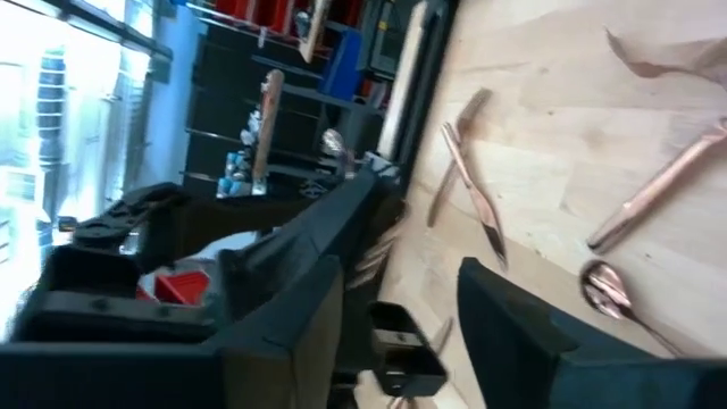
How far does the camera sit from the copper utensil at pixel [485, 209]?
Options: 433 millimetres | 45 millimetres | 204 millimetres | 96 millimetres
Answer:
433 millimetres
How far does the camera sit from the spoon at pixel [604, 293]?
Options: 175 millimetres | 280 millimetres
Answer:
280 millimetres
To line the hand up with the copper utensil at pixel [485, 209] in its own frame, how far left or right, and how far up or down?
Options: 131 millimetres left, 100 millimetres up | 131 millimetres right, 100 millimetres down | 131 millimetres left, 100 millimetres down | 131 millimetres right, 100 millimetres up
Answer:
131 millimetres right, 100 millimetres down
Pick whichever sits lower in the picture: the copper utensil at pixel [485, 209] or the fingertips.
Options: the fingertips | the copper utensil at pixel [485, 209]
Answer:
the fingertips
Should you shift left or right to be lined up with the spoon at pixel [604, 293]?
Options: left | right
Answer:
right
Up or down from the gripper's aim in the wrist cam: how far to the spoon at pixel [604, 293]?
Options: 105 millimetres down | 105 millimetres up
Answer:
105 millimetres down
